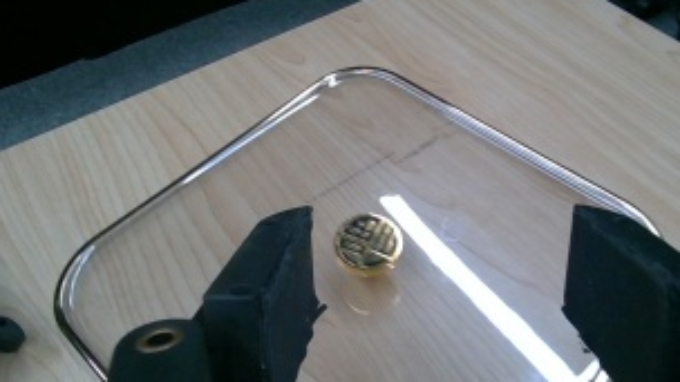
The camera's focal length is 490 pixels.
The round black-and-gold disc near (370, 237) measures 3 cm across.
